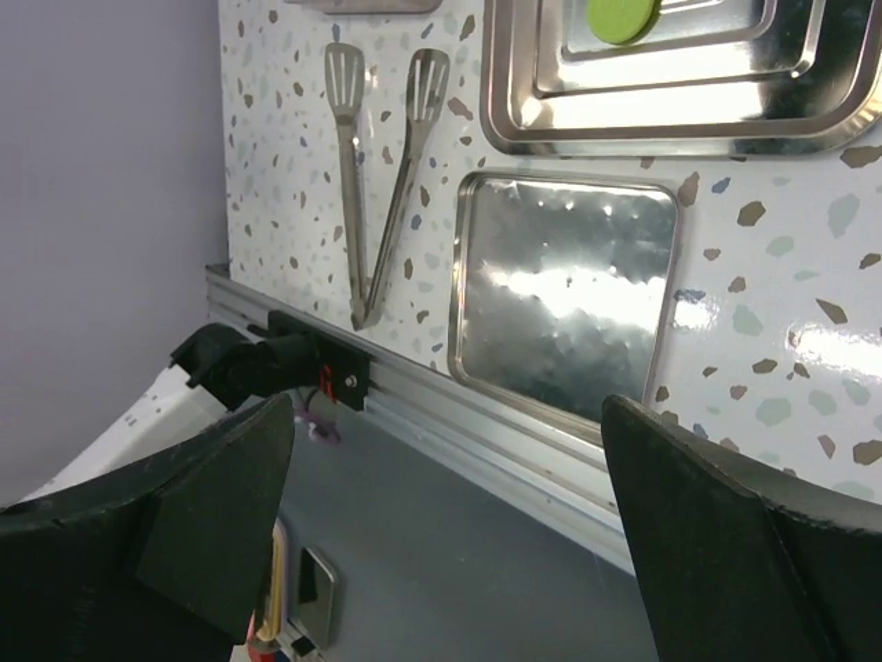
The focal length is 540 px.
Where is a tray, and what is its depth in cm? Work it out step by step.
Location: (565, 258)
Opposite edges: (551, 424), (570, 175)
Apparent span = √((570 - 551)² + (424 - 175)²) = 250 px
Physical span ≈ 19.2 cm
Depth = focal length · physical span / apparent span = 540 · 19.2 / 250 = 41.5 cm
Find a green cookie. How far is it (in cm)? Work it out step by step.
Location: (616, 21)
Opposite edges: (589, 22), (648, 22)
Apparent span = 648 - 589 = 59 px
Physical span ≈ 3.9 cm
Depth = focal length · physical span / apparent span = 540 · 3.9 / 59 = 35.7 cm
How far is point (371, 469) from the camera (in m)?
0.621
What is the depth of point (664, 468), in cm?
10.5
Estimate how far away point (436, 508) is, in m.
0.553
